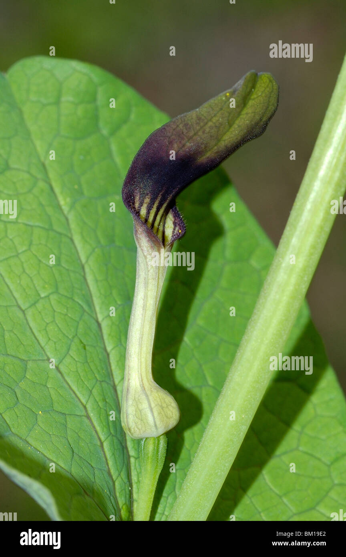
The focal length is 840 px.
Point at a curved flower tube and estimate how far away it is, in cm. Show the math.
Pixel: (165, 224)
Edges: (124, 428), (246, 74)
Size in the image = sqrt((246 - 124)^2 + (428 - 74)^2) = 374 px
Real size ≈ 3.8 cm
Distance from the camera = focal length * real size / size in the image = 840 * 3.8 / 374 = 8.5 cm
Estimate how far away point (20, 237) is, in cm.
10.0
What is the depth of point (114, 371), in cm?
9.9
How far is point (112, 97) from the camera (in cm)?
11.4
